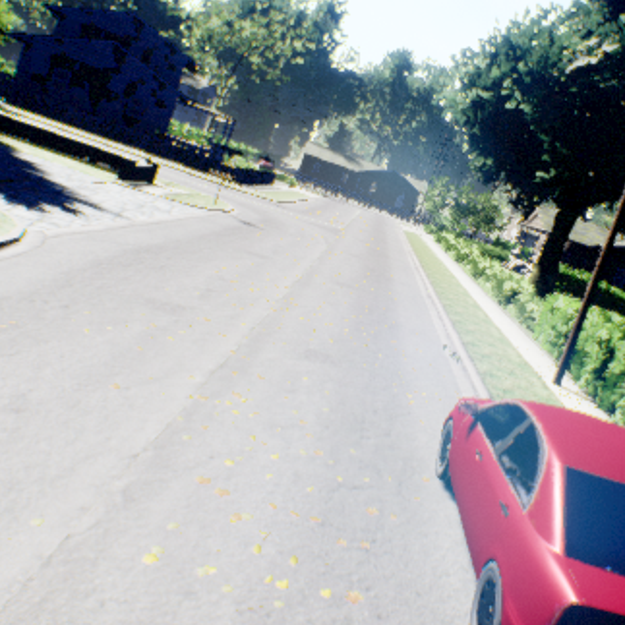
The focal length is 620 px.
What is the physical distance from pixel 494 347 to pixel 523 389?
3.62 metres

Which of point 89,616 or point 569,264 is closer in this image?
point 89,616

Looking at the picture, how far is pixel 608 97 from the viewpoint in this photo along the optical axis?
91.0 feet

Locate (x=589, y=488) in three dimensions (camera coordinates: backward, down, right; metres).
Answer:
(-4.62, 1.35, 2.14)

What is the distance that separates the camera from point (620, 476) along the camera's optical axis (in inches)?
186

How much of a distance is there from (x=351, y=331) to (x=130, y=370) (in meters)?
6.11

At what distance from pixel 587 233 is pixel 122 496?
178 ft

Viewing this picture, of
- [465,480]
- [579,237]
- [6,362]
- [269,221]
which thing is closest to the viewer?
[465,480]

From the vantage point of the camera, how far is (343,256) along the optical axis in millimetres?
25294

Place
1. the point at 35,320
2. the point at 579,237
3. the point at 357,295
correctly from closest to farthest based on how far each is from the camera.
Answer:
the point at 35,320 < the point at 357,295 < the point at 579,237

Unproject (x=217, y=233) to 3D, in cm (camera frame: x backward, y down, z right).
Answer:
(-2049, -262, -286)

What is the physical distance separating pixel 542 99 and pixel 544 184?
581cm

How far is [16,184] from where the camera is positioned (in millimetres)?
17546

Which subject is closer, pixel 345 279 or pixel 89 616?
pixel 89 616

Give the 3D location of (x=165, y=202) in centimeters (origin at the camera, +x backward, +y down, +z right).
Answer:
(-2327, -407, -506)

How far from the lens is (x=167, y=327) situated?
10127 millimetres

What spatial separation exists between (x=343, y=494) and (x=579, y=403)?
856cm

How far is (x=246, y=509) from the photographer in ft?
19.5

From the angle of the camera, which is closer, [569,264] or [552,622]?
[552,622]

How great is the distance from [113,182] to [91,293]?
14466 mm

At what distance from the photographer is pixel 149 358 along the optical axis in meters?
8.73

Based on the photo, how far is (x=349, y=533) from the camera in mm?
6030

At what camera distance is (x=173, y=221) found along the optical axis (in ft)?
65.2
